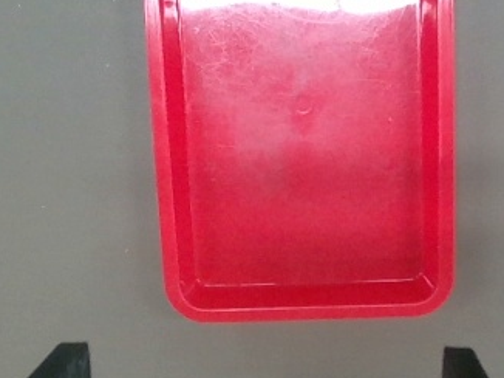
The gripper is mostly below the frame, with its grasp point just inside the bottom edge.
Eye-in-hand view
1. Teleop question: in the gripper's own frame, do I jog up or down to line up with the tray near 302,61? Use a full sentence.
To aim directly at the tray near 302,61, the end effector must shift, in its own frame, up.
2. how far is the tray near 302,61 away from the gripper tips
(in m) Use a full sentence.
The distance from the fingertips to the tray near 302,61 is 0.403 metres.
